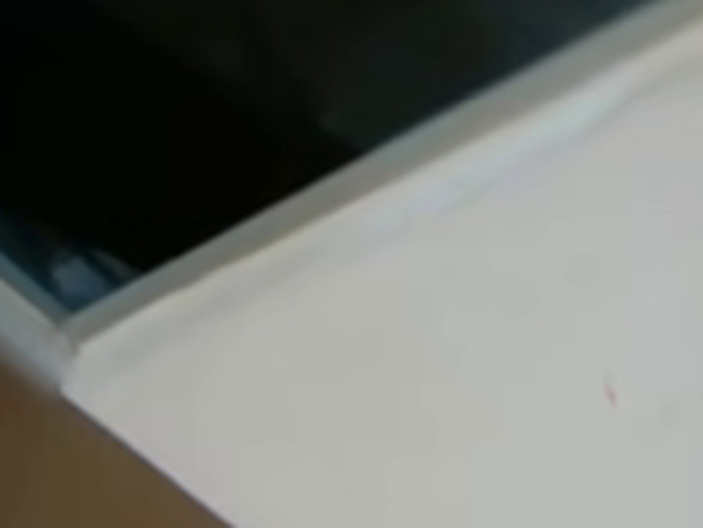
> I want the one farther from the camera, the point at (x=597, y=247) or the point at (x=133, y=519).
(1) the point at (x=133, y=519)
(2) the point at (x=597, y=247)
1
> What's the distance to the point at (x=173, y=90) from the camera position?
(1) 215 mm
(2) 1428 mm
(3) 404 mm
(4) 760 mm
4
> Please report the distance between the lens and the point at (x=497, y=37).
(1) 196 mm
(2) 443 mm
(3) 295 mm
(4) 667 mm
4
